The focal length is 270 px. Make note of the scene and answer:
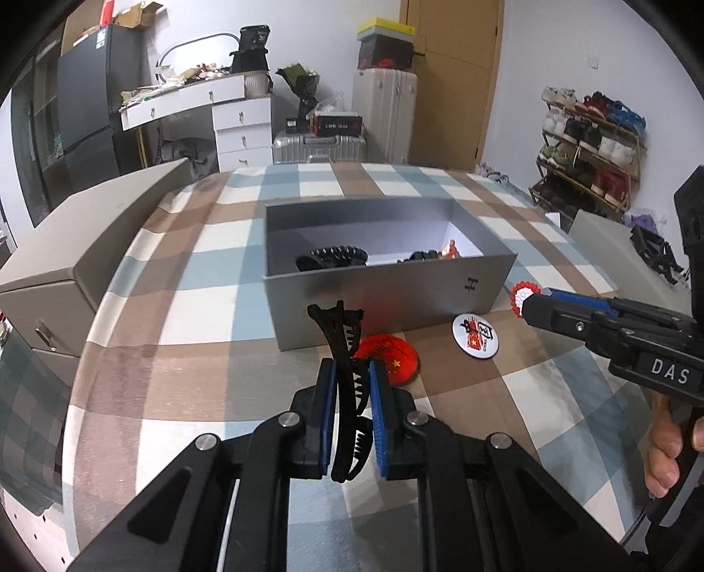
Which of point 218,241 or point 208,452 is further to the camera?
point 218,241

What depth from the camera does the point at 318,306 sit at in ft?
0.479

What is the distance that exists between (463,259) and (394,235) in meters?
0.101

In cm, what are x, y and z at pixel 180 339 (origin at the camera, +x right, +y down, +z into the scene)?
(-13.4, 3.0, 17.8)

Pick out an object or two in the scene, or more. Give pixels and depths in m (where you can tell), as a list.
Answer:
- open grey box [387,304]: 0.175 m
- shoe rack [590,145]
- white dresser [229,110]: 1.105 m

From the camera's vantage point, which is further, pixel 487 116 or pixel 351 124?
pixel 487 116

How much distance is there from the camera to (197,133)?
4.695 ft

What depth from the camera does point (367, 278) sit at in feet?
0.508

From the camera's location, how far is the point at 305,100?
1.378m

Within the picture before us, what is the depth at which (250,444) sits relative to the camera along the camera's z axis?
66 millimetres

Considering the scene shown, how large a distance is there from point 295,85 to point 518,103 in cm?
165.2

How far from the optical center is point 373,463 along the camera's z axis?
131 millimetres

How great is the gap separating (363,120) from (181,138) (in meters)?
1.309

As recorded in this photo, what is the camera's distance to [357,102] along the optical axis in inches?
55.41

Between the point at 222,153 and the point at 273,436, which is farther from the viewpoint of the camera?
the point at 222,153

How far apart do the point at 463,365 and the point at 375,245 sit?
13.9 centimetres

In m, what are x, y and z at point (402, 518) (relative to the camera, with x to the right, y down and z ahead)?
(0.026, 0.115, 0.107)

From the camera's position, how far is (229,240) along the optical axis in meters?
0.277
